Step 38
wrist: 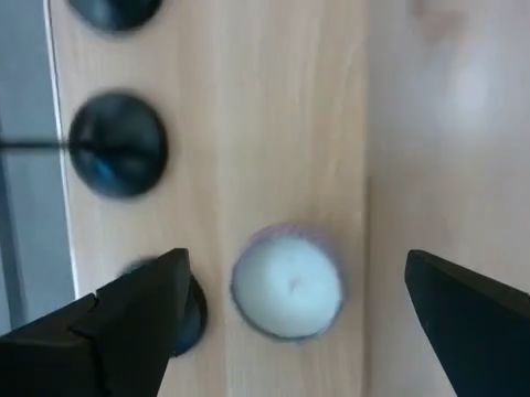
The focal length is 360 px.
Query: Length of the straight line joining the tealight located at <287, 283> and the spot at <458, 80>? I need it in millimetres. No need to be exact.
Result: 149
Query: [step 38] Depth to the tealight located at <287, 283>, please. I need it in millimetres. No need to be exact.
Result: 189
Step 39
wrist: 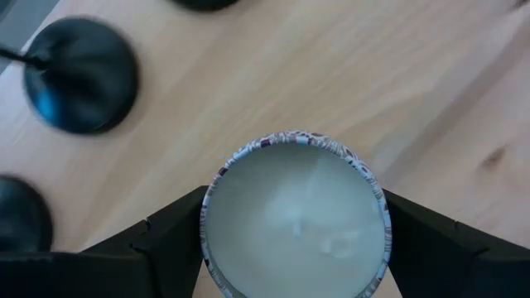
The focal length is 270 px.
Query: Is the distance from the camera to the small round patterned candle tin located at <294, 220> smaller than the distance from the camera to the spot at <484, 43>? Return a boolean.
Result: True
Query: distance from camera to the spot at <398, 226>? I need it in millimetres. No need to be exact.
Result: 85
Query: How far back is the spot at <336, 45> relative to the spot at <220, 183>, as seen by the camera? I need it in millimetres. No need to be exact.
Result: 89
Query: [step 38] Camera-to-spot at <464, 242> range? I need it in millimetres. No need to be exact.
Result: 210
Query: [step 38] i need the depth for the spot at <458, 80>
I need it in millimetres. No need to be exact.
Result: 201
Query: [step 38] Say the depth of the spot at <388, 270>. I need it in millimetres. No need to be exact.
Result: 223
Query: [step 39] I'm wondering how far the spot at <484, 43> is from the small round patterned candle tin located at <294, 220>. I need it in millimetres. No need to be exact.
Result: 179
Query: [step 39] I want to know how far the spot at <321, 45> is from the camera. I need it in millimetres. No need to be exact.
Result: 178
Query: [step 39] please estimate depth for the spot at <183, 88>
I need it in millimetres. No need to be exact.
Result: 184
